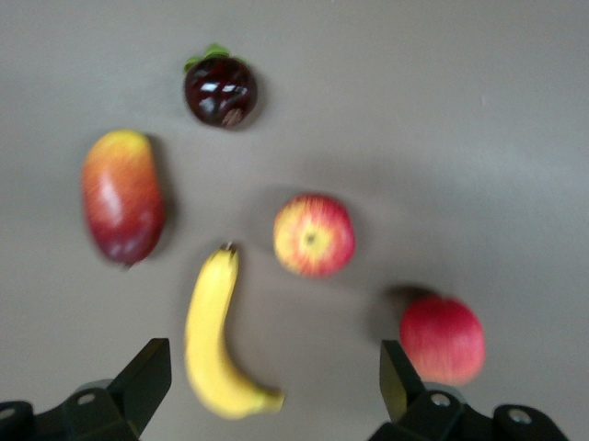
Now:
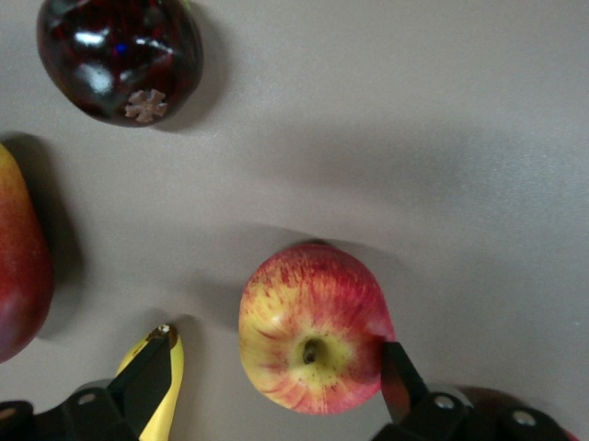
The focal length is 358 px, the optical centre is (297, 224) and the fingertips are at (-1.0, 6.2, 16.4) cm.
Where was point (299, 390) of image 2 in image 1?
[305, 256]
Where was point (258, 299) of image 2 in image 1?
[284, 214]
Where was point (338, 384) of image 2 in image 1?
[324, 254]
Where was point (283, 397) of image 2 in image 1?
[297, 259]
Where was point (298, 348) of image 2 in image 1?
[304, 237]
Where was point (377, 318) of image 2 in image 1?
[345, 225]
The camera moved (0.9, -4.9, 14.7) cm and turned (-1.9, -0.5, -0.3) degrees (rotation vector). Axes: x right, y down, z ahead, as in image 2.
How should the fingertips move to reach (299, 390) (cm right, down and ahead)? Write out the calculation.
In image 1: (305, 256)
Lens distortion: small
Without the rotation = (305, 256) rotated by (1.9, 0.5, 0.3) degrees = (308, 244)
Disparity in y = 244 - 390 = -146 px
Pixels from centre = 244 - 224 = 20 px
Depth = (focal length * move down - pixels from centre * move ahead) / disparity = (358 * (-4.9) - 20 * 14.7) / (-146) = (-1754.2 - 294) / (-146) = -2048.2 / (-146) = 14.0 cm
Right of the camera = (x - centre x) * depth / focal length = (299 - 297) * 14.0 / 358 = 0.1 cm
Down from the camera = (y - centre y) * depth / focal length = (390 - 224) * 14.0 / 358 = 6.5 cm
From the fingertips = (right, down, depth) - fingertips = (0.1, 6.5, 14.0) - (-1.0, 6.2, 16.4) = (1.1, 0.3, -2.4) cm
Between the fingers? yes
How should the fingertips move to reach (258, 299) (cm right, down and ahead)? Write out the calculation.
In image 1: (284, 214)
Lens distortion: small
Without the rotation = (284, 214) rotated by (1.9, 0.5, 0.3) degrees = (287, 202)
Disparity in y = 202 - 299 = -97 px
Pixels from centre = 202 - 224 = -22 px
Depth = (focal length * move down - pixels from centre * move ahead) / disparity = (358 * (-4.9) - (-22) * 14.7) / (-97) = (-1754.2 - (-323.4)) / (-97) = -1430.8 / (-97) = 14.8 cm
Right of the camera = (x - centre x) * depth / focal length = (258 - 297) * 14.8 / 358 = -1.6 cm
Down from the camera = (y - centre y) * depth / focal length = (299 - 224) * 14.8 / 358 = 3.1 cm
From the fingertips = (right, down, depth) - fingertips = (-1.6, 3.1, 14.8) - (-1.0, 6.2, 16.4) = (-0.6, -3.1, -1.6) cm
Between the fingers? no
